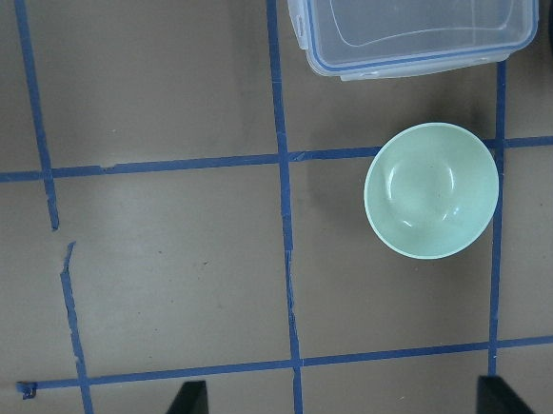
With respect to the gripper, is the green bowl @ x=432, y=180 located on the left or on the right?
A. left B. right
B
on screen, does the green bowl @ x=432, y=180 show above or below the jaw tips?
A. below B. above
B
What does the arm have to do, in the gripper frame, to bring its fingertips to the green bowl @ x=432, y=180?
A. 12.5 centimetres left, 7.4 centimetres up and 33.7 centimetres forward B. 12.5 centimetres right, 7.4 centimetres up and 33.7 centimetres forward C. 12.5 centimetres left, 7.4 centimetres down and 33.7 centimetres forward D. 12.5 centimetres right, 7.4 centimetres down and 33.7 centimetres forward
B
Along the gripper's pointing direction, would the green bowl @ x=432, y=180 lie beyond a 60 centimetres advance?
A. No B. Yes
A
